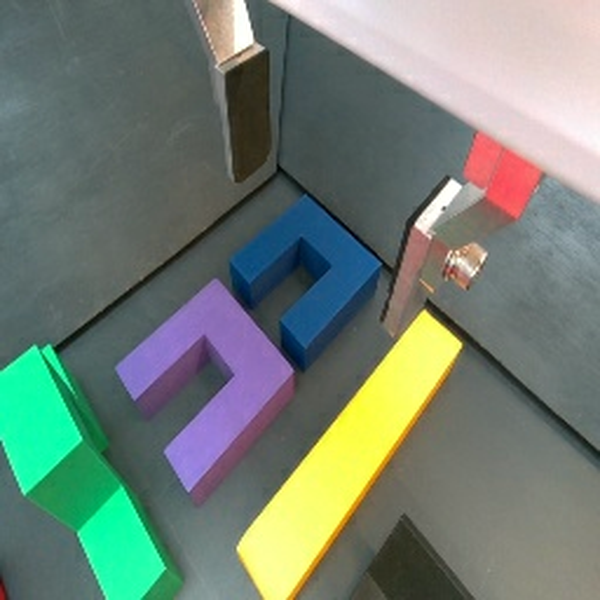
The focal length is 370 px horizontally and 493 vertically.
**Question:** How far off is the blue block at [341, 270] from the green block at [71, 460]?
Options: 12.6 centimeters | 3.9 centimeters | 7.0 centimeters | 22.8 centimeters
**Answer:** 22.8 centimeters

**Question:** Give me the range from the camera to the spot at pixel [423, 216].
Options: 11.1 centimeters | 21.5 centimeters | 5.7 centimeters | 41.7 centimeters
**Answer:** 11.1 centimeters

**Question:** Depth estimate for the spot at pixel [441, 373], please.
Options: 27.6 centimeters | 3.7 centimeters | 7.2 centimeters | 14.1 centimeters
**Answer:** 27.6 centimeters

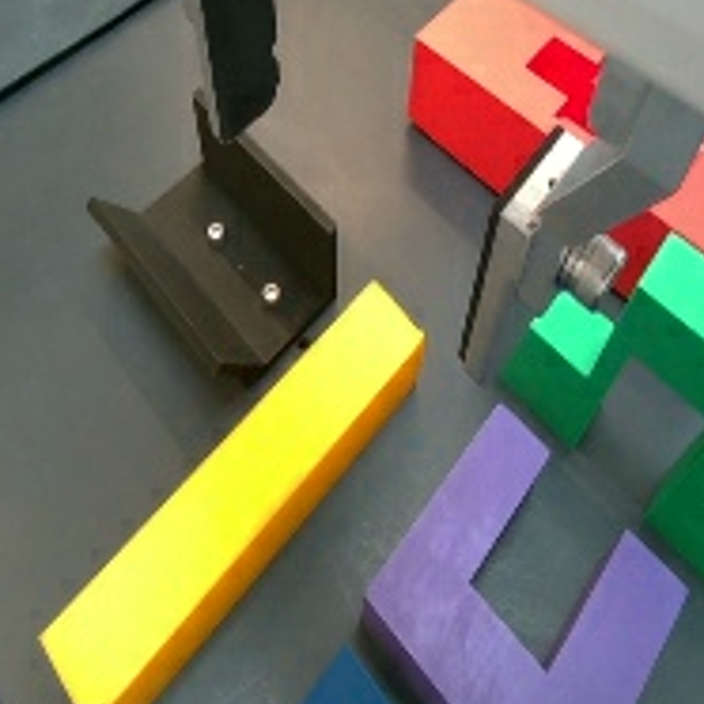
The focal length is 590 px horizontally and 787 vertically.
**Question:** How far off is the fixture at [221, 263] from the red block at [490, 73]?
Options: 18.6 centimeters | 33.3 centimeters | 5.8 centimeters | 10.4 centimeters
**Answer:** 18.6 centimeters

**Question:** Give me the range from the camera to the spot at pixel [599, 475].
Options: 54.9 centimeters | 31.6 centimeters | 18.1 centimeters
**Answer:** 31.6 centimeters

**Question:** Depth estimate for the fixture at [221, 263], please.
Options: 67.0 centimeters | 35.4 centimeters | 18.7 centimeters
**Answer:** 35.4 centimeters

